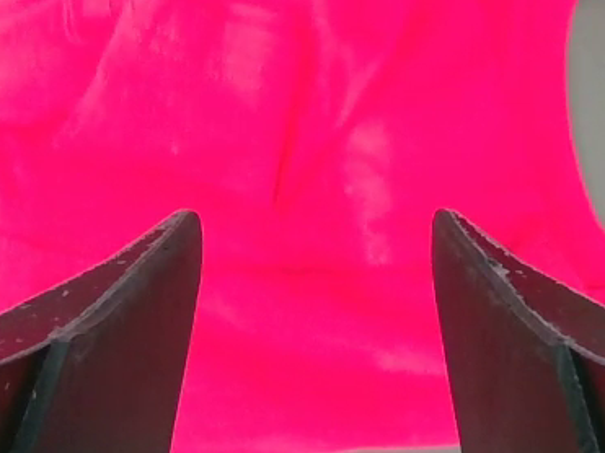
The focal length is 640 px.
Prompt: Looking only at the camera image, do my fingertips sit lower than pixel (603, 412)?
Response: no

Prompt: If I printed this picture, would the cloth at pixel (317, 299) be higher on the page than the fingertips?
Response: no

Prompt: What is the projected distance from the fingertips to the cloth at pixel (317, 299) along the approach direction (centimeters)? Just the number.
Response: 2.5

